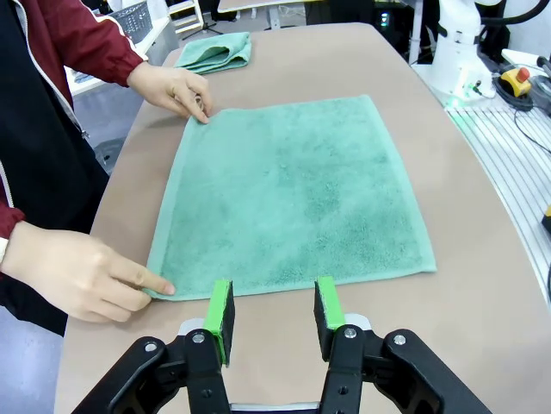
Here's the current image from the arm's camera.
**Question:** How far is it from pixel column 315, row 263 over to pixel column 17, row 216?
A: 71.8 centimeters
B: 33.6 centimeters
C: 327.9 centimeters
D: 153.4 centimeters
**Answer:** B

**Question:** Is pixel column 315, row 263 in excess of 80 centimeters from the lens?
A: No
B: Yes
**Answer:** A

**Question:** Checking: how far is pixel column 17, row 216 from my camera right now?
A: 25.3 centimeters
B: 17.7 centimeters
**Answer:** A

